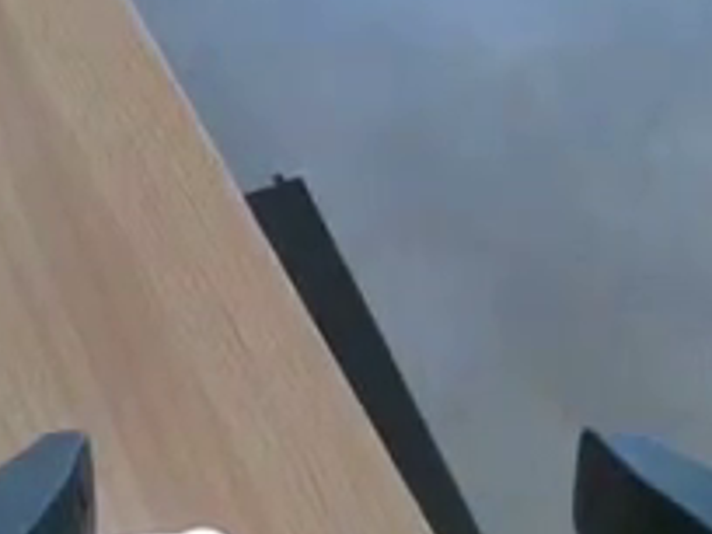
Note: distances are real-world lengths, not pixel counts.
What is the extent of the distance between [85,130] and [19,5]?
0.126 ft

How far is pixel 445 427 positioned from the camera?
1.381 metres

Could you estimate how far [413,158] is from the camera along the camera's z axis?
1.537 metres

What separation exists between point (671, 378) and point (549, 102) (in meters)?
0.424

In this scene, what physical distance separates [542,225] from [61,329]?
1341mm

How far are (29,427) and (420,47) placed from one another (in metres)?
1.437

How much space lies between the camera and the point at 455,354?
1427 mm

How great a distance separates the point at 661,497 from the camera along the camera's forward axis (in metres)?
0.092

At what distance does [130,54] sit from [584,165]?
138.7 centimetres

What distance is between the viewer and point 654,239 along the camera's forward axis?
1597 mm

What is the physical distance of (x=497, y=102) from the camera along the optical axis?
161.9cm

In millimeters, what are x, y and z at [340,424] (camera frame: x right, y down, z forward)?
(-4, 36, 261)

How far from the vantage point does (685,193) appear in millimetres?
1647

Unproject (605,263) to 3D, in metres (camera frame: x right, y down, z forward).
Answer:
(0.329, -0.004, 1.556)

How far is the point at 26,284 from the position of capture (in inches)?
9.83

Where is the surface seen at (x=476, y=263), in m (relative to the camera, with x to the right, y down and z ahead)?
(0.152, -0.004, 1.494)

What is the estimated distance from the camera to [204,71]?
1.502m
